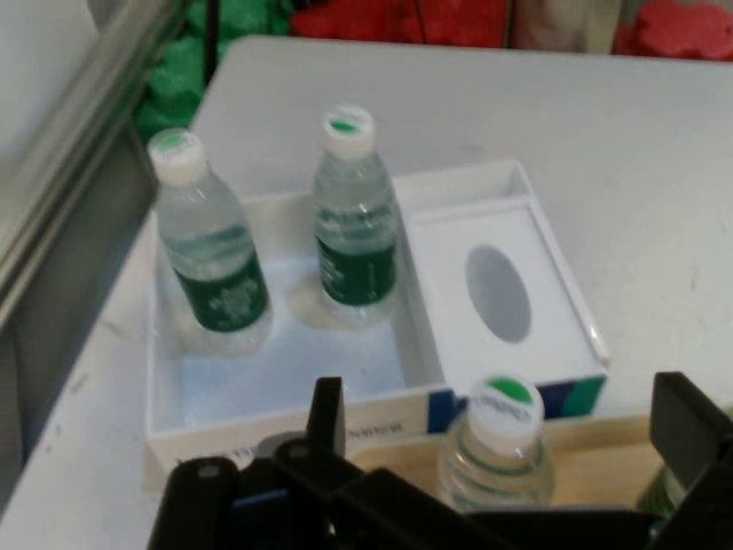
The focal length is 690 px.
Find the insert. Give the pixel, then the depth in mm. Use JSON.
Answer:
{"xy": [498, 292], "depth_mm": 502}

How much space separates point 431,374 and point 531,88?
0.389 meters

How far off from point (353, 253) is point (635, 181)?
1.044 feet

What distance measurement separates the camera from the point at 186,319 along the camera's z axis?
1.858ft

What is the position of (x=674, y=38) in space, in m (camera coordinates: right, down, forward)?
(0.378, -0.291, 0.862)

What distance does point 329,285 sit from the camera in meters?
0.526

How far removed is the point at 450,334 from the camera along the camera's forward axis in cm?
46.6

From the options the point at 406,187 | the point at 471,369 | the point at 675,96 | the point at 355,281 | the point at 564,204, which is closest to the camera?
the point at 471,369

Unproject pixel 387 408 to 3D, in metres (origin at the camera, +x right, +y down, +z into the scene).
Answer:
(0.013, 0.087, 0.446)

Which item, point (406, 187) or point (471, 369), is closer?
point (471, 369)

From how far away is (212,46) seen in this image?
0.834m

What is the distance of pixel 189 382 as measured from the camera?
53.8cm

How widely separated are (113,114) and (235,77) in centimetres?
15.9

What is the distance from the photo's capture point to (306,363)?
545mm

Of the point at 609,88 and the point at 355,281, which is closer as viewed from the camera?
the point at 355,281

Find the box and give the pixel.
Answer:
[276,407]

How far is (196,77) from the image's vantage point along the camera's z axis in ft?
2.884

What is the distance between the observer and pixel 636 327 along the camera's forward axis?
55.2 centimetres

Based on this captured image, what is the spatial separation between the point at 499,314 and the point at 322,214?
14.6 cm
